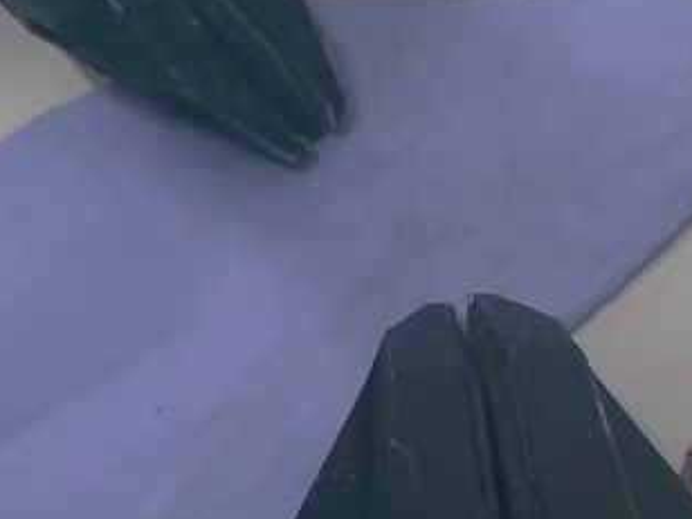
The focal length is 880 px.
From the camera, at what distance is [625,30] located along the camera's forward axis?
0.385ft

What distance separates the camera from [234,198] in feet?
0.384

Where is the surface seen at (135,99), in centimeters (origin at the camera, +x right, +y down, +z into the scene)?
(-3.1, -2.3, 13.0)

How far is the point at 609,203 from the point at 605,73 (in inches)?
0.78

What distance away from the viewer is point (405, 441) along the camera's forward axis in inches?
2.68

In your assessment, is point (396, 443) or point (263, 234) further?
point (263, 234)

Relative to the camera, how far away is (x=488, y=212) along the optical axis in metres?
0.108

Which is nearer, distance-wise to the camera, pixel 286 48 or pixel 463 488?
pixel 463 488

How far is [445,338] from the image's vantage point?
0.082 metres

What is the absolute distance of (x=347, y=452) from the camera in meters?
0.072

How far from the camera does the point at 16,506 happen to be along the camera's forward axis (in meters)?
0.102

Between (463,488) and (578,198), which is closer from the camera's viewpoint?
(463,488)

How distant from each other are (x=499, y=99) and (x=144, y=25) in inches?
1.82

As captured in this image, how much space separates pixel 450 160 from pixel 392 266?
0.65 inches

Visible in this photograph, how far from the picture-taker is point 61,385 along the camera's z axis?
110 mm

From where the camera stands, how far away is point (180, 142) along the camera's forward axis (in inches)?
4.87

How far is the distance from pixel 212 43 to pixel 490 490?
0.066 metres

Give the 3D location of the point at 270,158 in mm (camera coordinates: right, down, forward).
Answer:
(-10, -13, 118)

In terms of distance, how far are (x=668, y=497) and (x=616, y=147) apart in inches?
2.16

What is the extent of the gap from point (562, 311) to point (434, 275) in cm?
1.6

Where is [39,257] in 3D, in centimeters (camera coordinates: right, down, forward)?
(-4.1, 0.0, 12.0)
